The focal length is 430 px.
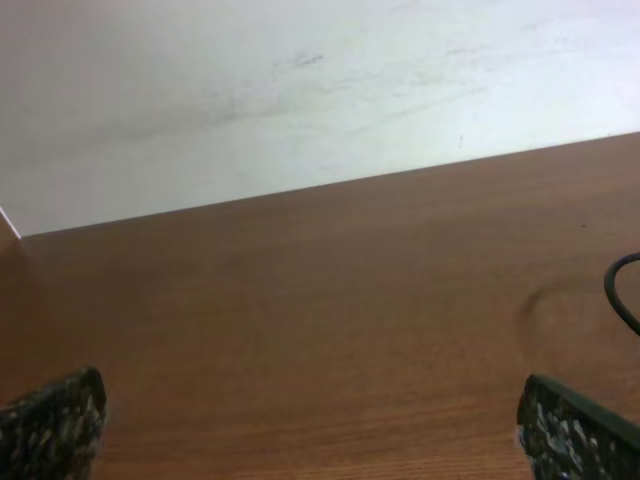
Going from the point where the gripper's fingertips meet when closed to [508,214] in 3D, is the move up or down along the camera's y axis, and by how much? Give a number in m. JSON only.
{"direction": "up", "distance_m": 0.062}

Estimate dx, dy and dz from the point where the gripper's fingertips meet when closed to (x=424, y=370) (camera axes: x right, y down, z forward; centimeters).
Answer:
(7.7, 6.0, 21.7)

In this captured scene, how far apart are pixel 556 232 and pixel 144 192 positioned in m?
0.556

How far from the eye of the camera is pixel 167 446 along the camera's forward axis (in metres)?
0.302

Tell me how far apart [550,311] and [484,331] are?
0.054 m

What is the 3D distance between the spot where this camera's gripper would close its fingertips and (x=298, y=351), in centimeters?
26.7

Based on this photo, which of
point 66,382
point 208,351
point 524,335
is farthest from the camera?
point 208,351

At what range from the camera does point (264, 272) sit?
0.469m

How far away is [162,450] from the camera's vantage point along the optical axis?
0.299m

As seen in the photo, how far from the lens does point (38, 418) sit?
7.1cm

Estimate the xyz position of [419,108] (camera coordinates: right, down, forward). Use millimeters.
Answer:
(133, -176, 578)

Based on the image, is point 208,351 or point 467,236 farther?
point 467,236

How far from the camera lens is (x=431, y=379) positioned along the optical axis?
0.304 meters

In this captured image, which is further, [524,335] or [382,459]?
[524,335]

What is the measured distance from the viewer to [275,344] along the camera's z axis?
1.205 ft

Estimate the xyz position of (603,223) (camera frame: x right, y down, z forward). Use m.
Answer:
(0.277, -0.016, 0.419)

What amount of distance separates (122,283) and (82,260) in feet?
0.382

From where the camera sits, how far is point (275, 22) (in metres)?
0.532

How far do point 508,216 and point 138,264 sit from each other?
44.3 cm

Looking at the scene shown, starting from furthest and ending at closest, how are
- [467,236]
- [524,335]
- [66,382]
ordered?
[467,236] → [524,335] → [66,382]

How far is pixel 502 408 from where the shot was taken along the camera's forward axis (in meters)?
0.273

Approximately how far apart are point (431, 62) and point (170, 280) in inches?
16.46

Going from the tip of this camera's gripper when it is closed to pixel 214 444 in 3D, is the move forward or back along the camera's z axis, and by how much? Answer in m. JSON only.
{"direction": "forward", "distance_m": 0.199}

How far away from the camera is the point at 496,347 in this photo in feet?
1.036

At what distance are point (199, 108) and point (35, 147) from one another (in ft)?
0.852

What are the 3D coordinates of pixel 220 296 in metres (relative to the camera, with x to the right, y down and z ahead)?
(-0.102, 0.058, 0.446)

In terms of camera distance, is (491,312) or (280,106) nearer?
(491,312)
